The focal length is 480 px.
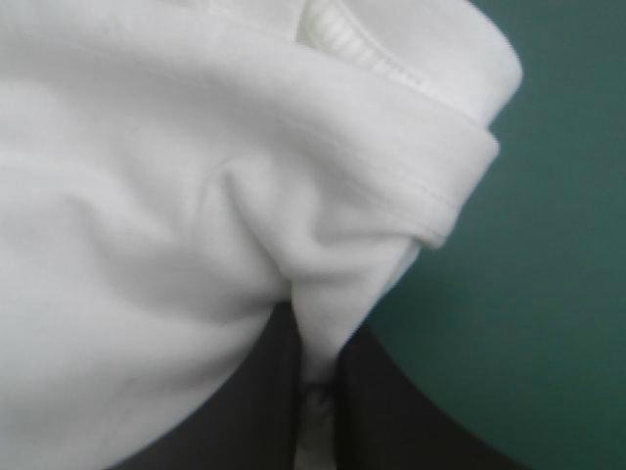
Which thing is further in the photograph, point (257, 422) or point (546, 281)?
point (546, 281)

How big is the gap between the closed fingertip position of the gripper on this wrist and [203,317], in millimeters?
29

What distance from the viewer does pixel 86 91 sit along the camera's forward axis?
0.132 m

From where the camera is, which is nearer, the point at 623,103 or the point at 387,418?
the point at 387,418

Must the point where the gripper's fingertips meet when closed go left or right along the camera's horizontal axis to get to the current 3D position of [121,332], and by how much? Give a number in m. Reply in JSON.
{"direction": "left", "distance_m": 0.050}

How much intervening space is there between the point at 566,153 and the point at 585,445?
103mm

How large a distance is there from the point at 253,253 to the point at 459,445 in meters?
0.066

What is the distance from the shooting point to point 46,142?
0.434ft

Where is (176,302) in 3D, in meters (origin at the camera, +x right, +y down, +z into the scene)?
(-0.035, 0.023, 0.124)

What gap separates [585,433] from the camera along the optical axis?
172 millimetres

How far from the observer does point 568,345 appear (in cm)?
17.1

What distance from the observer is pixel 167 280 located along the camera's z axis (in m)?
0.123

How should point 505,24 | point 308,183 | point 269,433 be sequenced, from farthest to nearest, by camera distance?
1. point 505,24
2. point 308,183
3. point 269,433

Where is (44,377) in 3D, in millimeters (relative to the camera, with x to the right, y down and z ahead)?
(-69, 43, 127)

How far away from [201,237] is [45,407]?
0.063 m

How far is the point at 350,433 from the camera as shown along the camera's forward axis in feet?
0.257

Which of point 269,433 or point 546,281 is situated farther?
point 546,281

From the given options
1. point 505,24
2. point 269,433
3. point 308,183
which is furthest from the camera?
point 505,24

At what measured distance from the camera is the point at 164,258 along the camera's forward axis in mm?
123

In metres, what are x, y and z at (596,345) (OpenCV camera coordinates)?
(0.100, 0.047, 0.171)

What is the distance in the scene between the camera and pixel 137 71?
0.127 m

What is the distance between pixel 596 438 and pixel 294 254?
0.140 m

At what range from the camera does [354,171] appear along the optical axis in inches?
4.35

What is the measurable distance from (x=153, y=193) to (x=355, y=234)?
54 mm

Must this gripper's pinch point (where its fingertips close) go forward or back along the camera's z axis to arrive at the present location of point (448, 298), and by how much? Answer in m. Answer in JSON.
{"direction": "forward", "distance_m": 0.049}

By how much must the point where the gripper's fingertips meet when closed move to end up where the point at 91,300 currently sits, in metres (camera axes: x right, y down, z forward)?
(-0.059, -0.009, 0.005)

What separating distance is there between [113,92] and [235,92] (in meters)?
0.036
